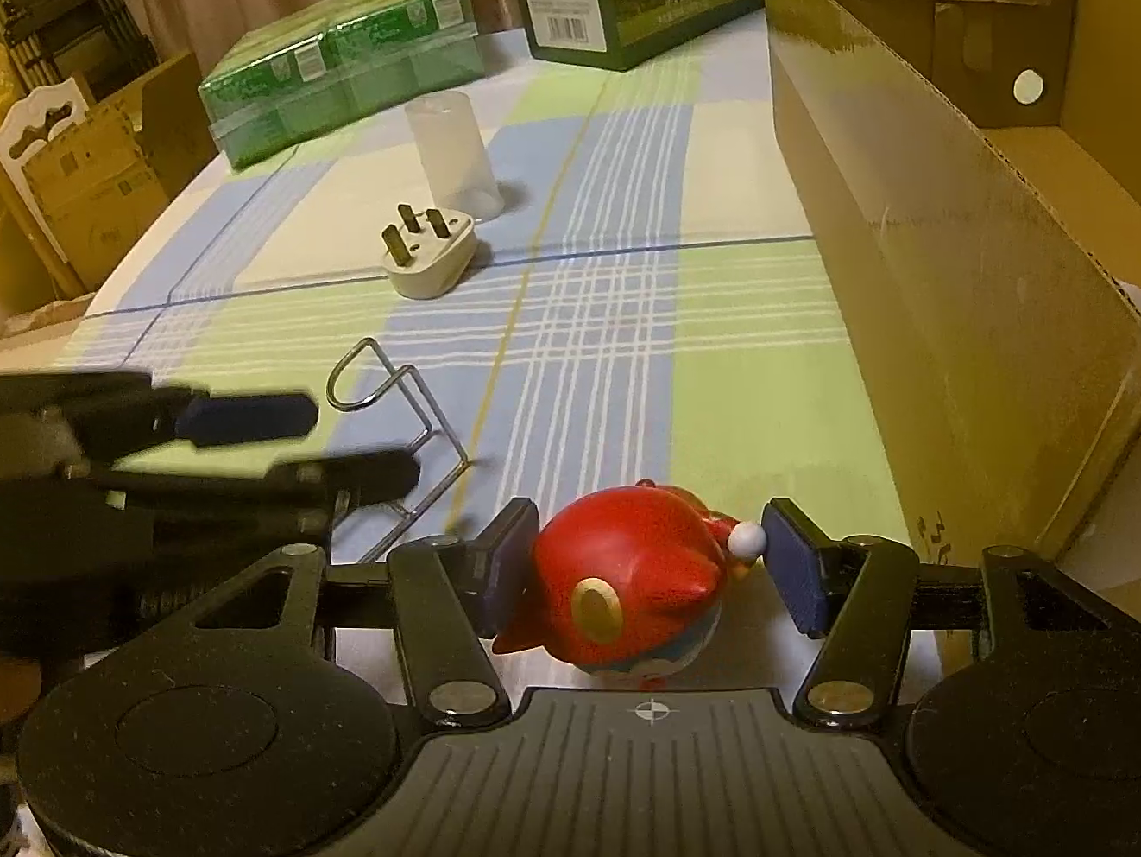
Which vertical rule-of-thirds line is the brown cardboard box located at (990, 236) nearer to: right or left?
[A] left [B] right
[B] right
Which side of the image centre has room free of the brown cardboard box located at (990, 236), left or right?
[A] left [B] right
[A] left
